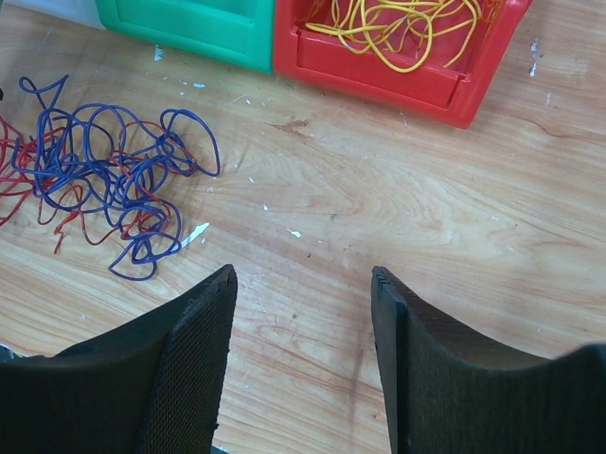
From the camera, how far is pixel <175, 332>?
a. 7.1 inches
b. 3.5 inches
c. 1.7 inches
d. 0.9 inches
b.

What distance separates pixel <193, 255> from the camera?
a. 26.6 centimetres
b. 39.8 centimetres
a.

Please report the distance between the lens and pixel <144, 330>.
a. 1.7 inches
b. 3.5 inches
b.

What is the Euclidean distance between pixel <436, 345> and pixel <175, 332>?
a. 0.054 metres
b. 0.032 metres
a.

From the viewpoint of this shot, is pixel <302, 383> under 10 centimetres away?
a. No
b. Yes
a.

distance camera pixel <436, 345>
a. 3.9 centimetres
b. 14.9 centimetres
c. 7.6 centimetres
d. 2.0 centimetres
c.

